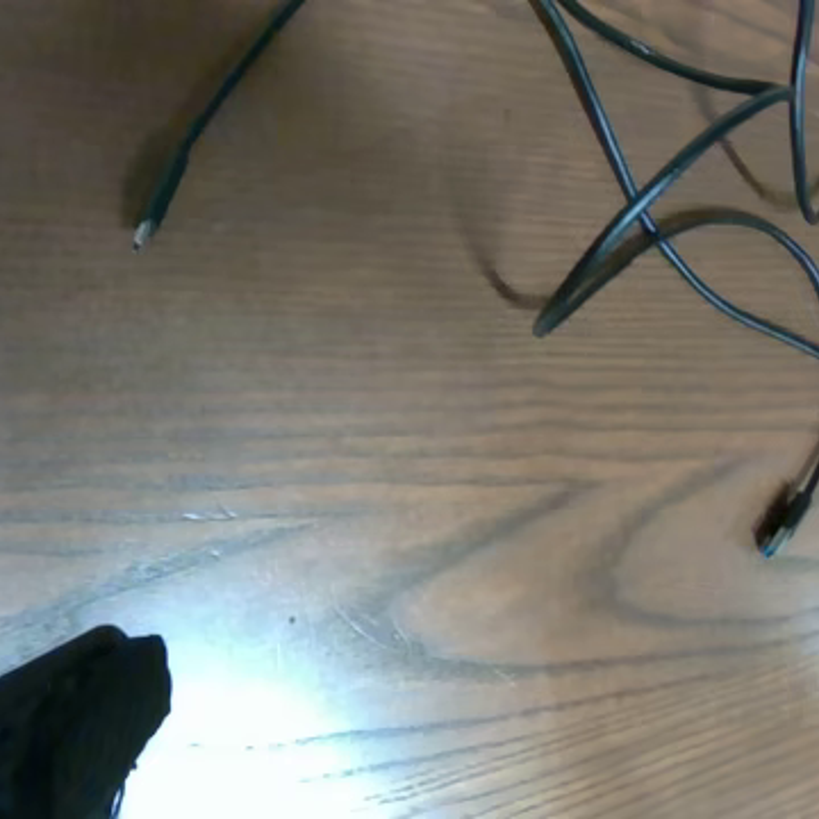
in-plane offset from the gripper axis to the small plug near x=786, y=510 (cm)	14 to the right / 13 down
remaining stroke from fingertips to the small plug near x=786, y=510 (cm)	22
